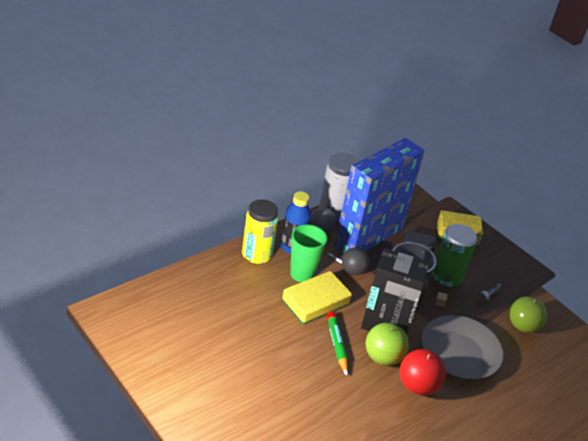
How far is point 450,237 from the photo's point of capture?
1741 mm

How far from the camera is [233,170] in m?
3.144

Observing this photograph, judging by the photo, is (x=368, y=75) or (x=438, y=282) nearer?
(x=438, y=282)

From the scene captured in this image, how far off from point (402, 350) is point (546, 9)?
10.934ft

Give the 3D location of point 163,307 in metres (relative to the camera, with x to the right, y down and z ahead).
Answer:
(-0.247, 0.165, 1.669)

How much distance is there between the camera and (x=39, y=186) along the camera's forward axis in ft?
9.649

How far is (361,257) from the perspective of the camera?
1768 mm

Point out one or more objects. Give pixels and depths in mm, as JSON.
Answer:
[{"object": "ball", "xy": [323, 220], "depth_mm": 1845}, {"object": "bottle", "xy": [295, 219], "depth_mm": 1766}]

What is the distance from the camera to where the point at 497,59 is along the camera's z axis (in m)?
4.009

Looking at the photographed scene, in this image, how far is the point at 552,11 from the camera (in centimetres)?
445.7

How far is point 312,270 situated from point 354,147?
1651 millimetres

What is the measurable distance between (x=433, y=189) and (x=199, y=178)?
0.849 m

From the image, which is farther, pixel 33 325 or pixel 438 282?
pixel 33 325

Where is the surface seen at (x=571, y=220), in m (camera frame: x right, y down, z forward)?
(1.007, -0.002, 3.184)

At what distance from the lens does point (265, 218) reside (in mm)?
1709

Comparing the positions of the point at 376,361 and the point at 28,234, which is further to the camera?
the point at 28,234

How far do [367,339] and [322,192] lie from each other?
0.402 meters

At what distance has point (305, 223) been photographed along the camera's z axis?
177.8 cm
